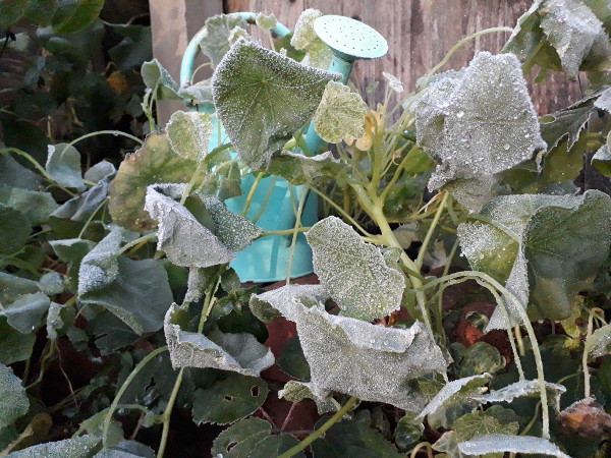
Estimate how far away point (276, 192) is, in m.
0.72
